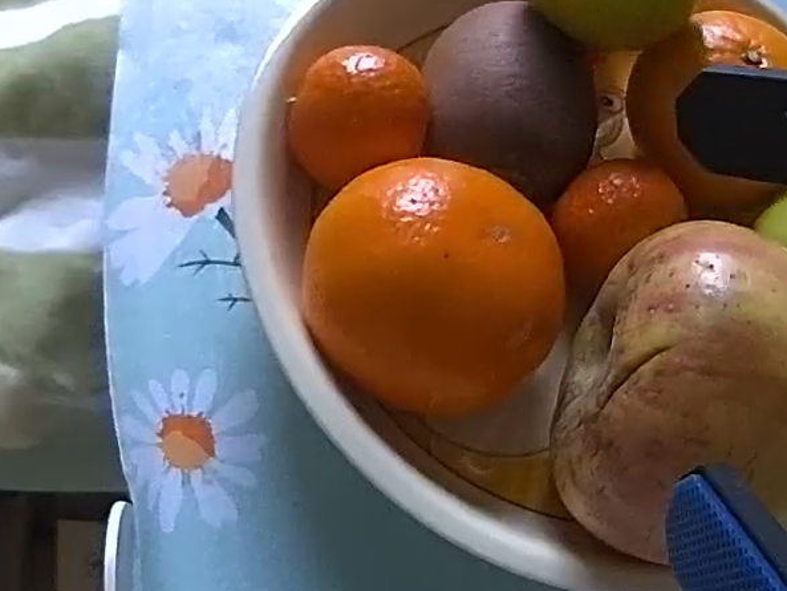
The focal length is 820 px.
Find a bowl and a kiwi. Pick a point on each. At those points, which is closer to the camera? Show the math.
Bowl: pixel (527, 529), depth ≈ 16.1 cm
Kiwi: pixel (512, 90), depth ≈ 19.7 cm
Depths: 16.1 < 19.7
Closer: bowl
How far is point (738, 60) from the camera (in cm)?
19.2
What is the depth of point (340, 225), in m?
0.17
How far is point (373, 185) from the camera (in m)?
0.17
